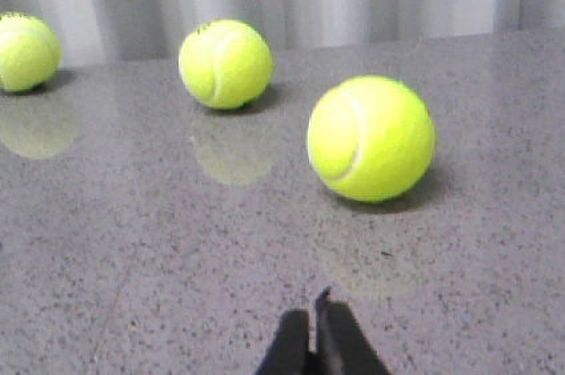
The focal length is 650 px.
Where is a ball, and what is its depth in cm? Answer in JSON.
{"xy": [369, 134], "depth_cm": 32.1}
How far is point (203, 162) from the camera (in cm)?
41.3
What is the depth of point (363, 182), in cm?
32.9
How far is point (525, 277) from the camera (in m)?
0.284
